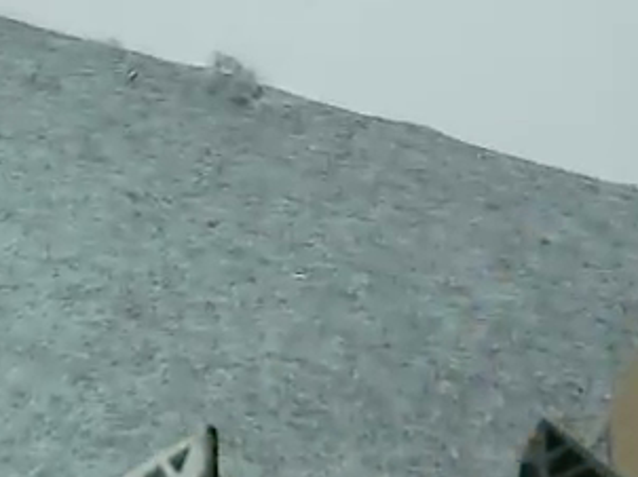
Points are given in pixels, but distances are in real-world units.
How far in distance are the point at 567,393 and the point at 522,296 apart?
0.047 meters

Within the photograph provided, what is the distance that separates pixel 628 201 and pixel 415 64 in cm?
14.6

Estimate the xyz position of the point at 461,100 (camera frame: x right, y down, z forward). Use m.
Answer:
(0.076, -0.074, 0.515)

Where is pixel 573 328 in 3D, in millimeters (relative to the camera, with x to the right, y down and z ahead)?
(94, 33, 349)

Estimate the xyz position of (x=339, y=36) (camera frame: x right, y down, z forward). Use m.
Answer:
(0.011, -0.108, 0.520)

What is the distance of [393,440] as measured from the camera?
28.2 centimetres

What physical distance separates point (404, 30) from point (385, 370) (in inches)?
9.84

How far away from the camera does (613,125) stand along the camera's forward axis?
1.600ft

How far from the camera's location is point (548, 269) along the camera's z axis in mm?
374

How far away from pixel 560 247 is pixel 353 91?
7.36 inches

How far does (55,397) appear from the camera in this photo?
27.5cm

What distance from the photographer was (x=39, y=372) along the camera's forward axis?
281 millimetres

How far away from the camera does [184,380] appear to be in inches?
11.33

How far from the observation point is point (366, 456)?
0.275m

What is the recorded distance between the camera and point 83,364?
286 millimetres

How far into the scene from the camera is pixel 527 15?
47.6 cm
